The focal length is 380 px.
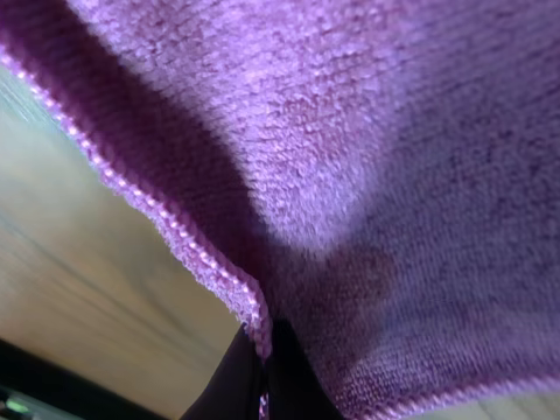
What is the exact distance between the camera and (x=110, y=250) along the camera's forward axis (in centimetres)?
12.1

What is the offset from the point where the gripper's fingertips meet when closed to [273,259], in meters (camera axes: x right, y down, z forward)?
(0.003, -0.022, 0.003)

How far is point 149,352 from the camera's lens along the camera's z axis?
0.18 metres

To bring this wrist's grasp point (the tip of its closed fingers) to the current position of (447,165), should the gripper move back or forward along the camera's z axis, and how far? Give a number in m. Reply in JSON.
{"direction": "back", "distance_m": 0.017}

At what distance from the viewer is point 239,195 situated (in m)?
0.09

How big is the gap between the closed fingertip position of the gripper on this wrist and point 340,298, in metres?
0.03

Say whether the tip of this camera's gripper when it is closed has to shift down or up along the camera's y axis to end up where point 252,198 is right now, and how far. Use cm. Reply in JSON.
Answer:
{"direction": "up", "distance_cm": 3.7}

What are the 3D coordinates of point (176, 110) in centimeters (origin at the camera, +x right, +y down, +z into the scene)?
(-2.2, -2.1, 7.8)

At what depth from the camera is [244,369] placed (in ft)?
0.22

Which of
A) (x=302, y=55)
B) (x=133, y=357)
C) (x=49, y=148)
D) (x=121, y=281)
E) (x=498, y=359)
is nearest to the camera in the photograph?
(x=302, y=55)

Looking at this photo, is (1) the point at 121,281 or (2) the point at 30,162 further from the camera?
(1) the point at 121,281

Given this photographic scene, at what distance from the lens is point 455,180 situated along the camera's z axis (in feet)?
0.26

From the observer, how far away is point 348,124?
0.07m

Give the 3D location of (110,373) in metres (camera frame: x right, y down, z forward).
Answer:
(-0.099, 0.096, 0.216)

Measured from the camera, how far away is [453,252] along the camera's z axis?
9.2 centimetres

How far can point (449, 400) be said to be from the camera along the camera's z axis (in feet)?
0.39

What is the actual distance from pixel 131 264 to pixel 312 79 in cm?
9.0

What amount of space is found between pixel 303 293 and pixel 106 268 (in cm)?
7.3

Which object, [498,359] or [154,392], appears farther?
[154,392]

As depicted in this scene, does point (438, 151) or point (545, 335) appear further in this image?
point (545, 335)

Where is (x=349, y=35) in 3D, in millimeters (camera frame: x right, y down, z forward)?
(11, -29, 63)

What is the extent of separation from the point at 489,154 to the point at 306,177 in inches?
1.41

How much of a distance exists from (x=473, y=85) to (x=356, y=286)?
0.182 feet

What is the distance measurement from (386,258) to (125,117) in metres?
0.07

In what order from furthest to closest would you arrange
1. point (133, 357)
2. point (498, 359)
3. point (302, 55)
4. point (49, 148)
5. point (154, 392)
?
point (154, 392) > point (133, 357) > point (498, 359) > point (49, 148) > point (302, 55)

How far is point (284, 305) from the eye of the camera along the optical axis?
4.12 inches
